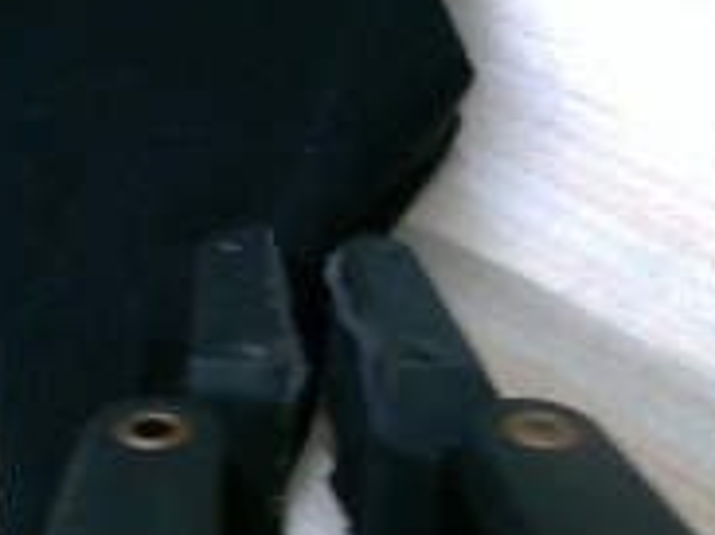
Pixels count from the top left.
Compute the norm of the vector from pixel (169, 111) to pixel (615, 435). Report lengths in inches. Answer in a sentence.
From pixel (169, 111) to pixel (615, 435) it is 2.7 in.
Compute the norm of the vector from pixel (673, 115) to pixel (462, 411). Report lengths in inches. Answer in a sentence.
From pixel (673, 115) to pixel (462, 411) it is 2.2 in.
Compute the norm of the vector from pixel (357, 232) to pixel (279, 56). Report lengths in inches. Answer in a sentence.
From pixel (357, 232) to pixel (279, 56) it is 1.1 in.
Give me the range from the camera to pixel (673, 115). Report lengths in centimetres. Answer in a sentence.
The camera sees pixel (673, 115) at a depth of 11.0 cm.
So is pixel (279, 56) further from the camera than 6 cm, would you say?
Yep.
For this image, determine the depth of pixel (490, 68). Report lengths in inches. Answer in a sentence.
The depth of pixel (490, 68) is 4.6 in.
